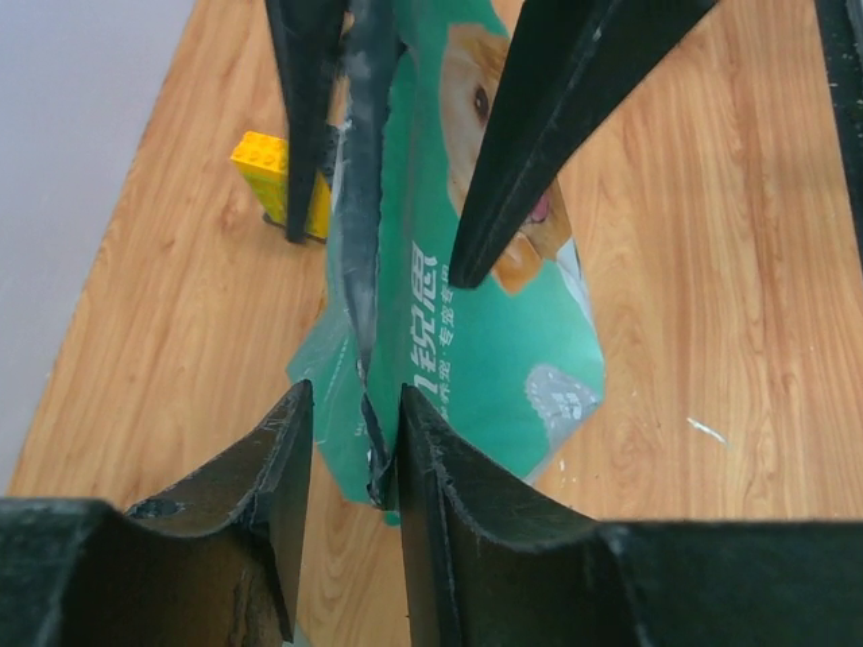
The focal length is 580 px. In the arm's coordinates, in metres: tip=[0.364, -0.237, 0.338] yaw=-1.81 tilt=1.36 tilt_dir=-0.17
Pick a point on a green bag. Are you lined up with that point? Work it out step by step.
Green bag: at (494, 344)
Going straight down, the gripper lands at: (482, 538)
Error right in the image ≈ 0.033 m
Error up in the image ≈ 0.040 m
Image right, in the arm's axes = (cos(yaw), sin(yaw)) = (cos(-1.81), sin(-1.81)) = (-0.237, -0.972)
Image up, in the arm's axes = (-sin(yaw), cos(yaw)) = (0.972, -0.237)
Move = error right × image right + error up × image up = 0.033 × (-0.237, -0.972) + 0.040 × (0.972, -0.237) = (0.031, -0.042) m
Target = tip + move = (0.364, -0.237) + (0.031, -0.042) = (0.395, -0.279) m
Distance to move = √(0.031² + (-0.042)²) = 0.052 m
Lined up (within 0.02 m)? 0.052 ≥ 0.02, so no
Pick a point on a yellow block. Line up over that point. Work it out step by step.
Yellow block: at (259, 155)
Going straight down, the gripper lands at: (482, 538)
Error right in the image ≈ -0.150 m
Error up in the image ≈ 0.297 m
Image right, in the arm's axes = (cos(yaw), sin(yaw)) = (cos(-1.81), sin(-1.81)) = (-0.237, -0.972)
Image up, in the arm's axes = (-sin(yaw), cos(yaw)) = (0.972, -0.237)
Move = error right × image right + error up × image up = -0.150 × (-0.237, -0.972) + 0.297 × (0.972, -0.237) = (0.324, 0.075) m
Target = tip + move = (0.364, -0.237) + (0.324, 0.075) = (0.688, -0.162) m
Distance to move = √(0.324² + 0.075²) = 0.333 m
Lined up already (within 0.02 m)? 0.333 ≥ 0.02, so no
